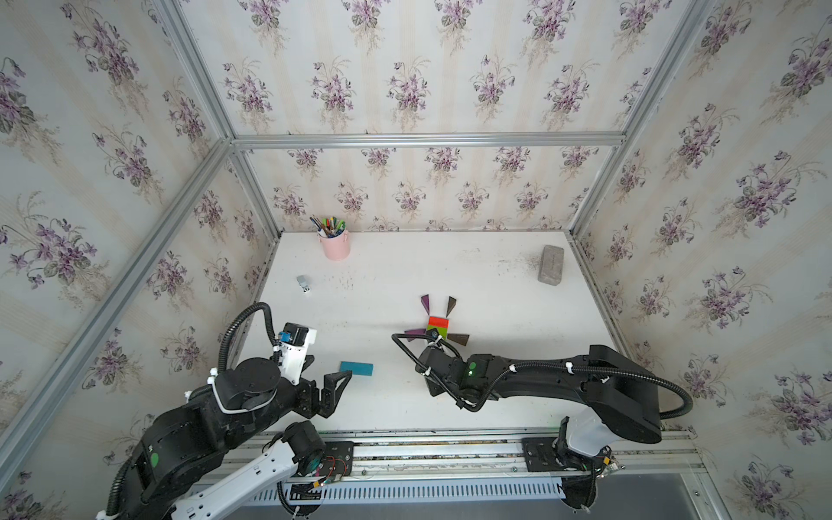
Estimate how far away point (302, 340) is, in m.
0.515
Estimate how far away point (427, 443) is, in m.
0.775
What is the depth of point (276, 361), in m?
0.471
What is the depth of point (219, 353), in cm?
39.0
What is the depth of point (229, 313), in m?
0.965
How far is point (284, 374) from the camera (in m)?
0.515
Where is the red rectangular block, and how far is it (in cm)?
(433, 321), 96.1 cm
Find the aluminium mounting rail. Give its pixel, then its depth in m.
(388, 454), 0.757 m
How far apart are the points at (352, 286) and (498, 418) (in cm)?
59.1
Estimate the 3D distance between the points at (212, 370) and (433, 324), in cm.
64.4
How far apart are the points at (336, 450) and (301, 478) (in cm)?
11.2
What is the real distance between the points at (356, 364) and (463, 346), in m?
0.311
